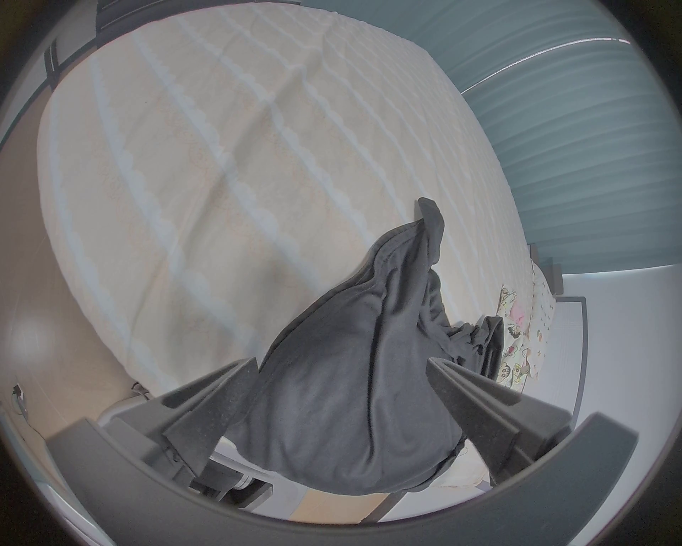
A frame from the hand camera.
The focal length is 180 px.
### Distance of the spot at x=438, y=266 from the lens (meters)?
The camera is 0.266 m from the spot at x=438, y=266.

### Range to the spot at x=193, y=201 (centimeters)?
Approximately 11.4 cm.

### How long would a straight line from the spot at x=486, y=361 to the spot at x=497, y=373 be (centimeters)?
6.4 cm or so.

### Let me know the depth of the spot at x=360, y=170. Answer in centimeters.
The depth is 20.1 cm.

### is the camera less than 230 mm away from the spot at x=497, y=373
no

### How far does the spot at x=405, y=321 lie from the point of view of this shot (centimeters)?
Its depth is about 20.0 cm.

